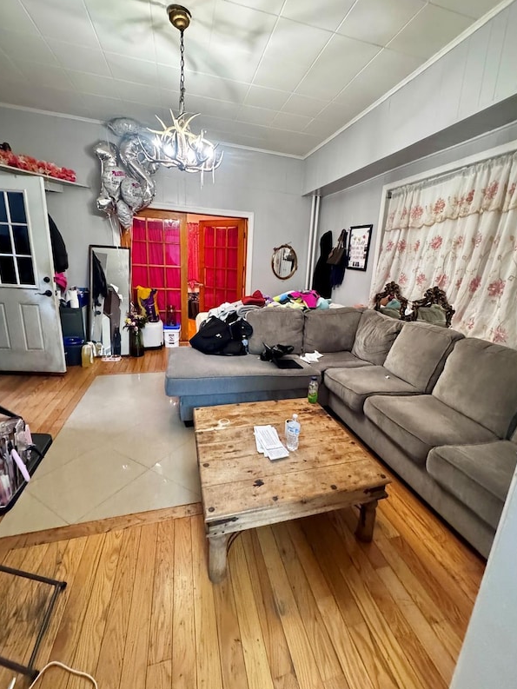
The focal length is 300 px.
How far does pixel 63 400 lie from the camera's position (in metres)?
2.88

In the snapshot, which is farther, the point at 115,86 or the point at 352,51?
the point at 115,86

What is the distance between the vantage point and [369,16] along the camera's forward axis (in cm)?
180

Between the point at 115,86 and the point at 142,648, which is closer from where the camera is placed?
the point at 142,648

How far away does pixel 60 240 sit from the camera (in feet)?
11.6

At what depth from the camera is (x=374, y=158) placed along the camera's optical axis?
2791 millimetres

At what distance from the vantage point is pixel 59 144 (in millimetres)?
3564

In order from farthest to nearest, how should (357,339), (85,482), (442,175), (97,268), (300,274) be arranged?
(300,274), (97,268), (357,339), (442,175), (85,482)

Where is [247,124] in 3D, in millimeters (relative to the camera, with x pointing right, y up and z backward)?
(-128, 2589, -3437)

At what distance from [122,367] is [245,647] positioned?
10.4ft

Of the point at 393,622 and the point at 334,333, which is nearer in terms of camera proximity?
the point at 393,622

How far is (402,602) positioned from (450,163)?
3.03 metres

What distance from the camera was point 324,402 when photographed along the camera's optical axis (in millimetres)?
2786

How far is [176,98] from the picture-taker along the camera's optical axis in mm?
2999

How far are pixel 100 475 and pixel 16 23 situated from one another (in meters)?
3.22

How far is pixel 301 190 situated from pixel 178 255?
6.95ft

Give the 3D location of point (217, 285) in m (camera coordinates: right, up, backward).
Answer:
(-0.73, 1.08, -5.39)

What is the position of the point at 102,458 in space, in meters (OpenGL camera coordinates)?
(-1.06, -0.78, -2.11)

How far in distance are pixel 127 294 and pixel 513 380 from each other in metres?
4.10

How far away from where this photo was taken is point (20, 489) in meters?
1.15

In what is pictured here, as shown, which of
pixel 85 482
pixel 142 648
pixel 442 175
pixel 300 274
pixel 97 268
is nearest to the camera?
pixel 142 648

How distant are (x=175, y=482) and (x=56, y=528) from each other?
2.03ft

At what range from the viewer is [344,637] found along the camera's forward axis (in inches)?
46.5
